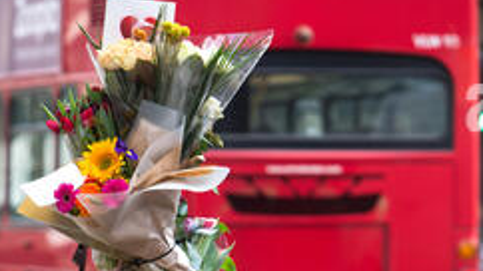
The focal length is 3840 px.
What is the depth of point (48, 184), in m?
11.10
